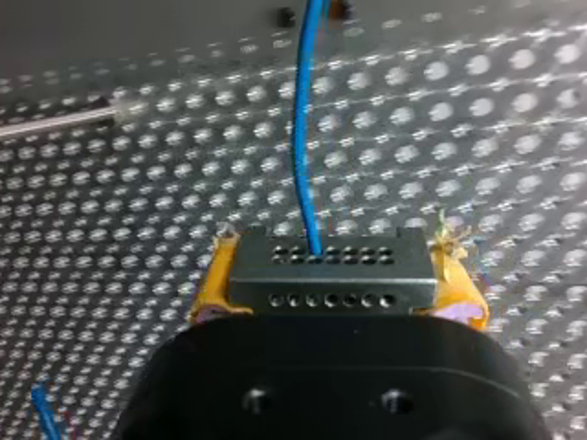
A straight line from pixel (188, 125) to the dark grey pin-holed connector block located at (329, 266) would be 0.238 m long.
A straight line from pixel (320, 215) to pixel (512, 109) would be 0.120 m long.
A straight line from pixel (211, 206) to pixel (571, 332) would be 0.220 m long.
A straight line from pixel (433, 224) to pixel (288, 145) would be 0.095 m long.
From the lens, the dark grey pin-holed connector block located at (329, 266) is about 0.119 m away.
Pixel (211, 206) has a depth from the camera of 0.348 m.
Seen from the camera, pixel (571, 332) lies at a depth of 0.285 m.
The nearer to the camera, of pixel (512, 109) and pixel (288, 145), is pixel (512, 109).
